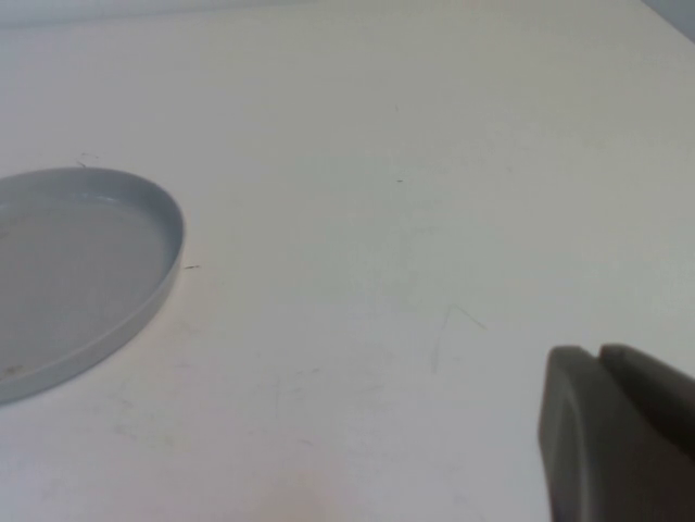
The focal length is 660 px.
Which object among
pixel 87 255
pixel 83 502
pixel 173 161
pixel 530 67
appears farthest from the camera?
pixel 530 67

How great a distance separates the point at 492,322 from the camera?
0.33m

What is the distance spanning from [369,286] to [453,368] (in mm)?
72

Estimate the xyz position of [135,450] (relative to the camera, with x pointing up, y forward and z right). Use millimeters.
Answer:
(-73, 277, -88)

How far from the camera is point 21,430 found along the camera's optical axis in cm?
28.9

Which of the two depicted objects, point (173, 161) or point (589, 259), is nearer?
point (589, 259)

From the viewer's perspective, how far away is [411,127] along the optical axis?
0.50 meters

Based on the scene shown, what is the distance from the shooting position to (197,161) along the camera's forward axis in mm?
474

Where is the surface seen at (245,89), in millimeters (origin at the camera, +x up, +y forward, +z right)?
(161, 574, -86)

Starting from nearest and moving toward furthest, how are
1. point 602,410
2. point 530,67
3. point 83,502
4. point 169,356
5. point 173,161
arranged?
point 602,410 → point 83,502 → point 169,356 → point 173,161 → point 530,67

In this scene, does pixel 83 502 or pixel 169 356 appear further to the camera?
pixel 169 356

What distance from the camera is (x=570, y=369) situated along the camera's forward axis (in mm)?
107

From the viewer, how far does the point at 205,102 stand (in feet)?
1.82

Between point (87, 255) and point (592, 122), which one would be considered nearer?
point (87, 255)

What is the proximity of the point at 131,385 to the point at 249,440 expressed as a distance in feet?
0.22

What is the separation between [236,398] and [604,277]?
201 mm

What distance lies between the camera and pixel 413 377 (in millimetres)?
302

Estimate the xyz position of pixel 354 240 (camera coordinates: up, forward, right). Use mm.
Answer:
(20, 388, 5)

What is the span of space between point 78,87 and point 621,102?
461 mm

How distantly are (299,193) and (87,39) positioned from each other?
1.324 feet

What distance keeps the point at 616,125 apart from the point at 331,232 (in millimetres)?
240

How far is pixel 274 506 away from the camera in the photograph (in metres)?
0.25

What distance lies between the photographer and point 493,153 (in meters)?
0.46
